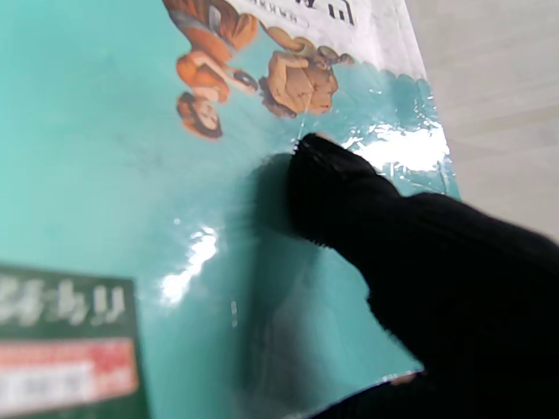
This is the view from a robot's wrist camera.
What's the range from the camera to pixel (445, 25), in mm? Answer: 511 millimetres
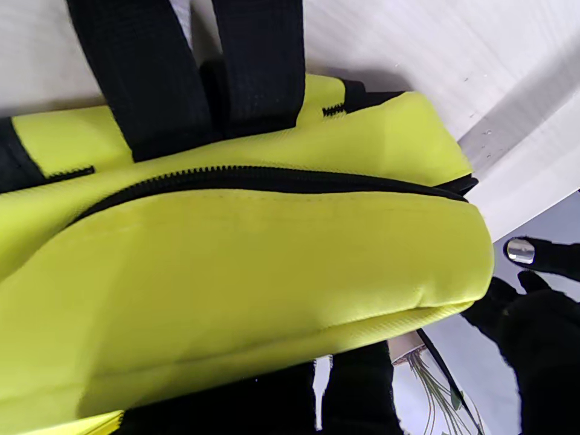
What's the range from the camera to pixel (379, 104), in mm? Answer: 126 millimetres
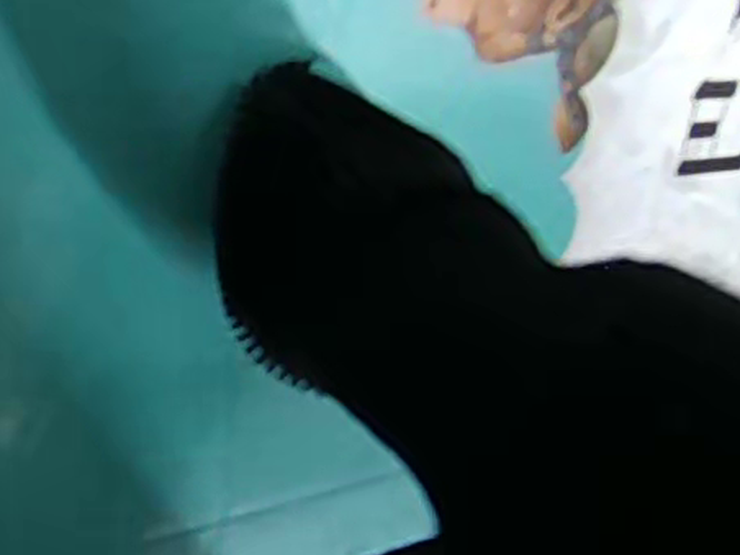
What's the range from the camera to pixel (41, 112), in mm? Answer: 91 millimetres
